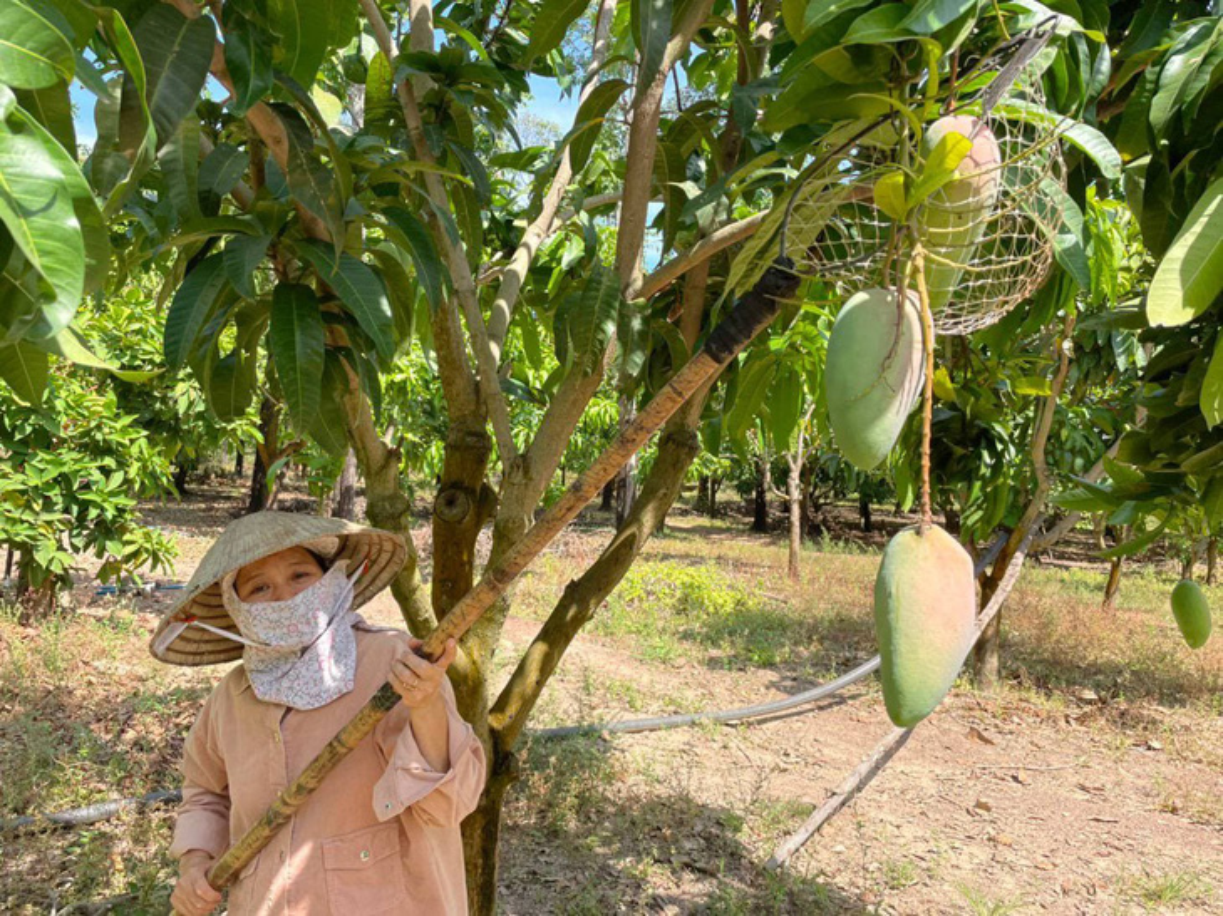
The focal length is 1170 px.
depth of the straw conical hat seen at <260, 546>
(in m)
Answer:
approx. 1.75 m
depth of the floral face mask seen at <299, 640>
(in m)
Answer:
approx. 1.76 m
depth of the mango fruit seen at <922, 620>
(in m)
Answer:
approx. 0.96 m
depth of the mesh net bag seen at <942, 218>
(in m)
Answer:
approx. 1.02 m
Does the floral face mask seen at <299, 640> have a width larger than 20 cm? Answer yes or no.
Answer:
yes
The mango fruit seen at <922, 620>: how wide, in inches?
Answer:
approx. 3 in
